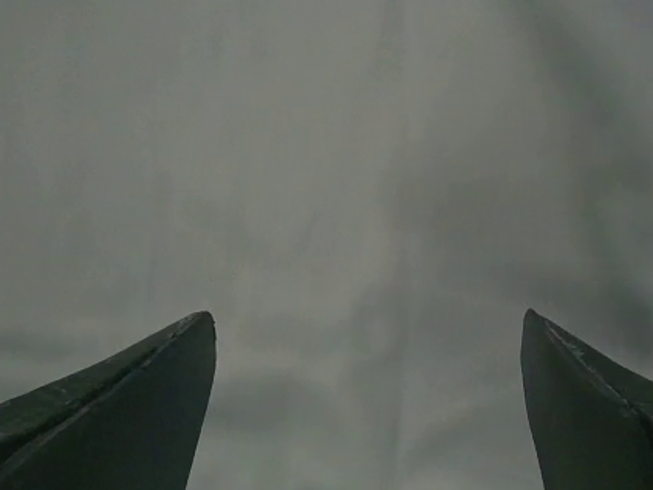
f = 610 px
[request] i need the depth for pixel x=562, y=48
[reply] 18.2 centimeters
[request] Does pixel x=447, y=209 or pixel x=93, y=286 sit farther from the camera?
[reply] pixel x=93, y=286
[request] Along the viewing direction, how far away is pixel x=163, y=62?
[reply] 23.0 centimeters
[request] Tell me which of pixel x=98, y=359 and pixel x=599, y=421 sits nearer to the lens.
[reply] pixel x=599, y=421
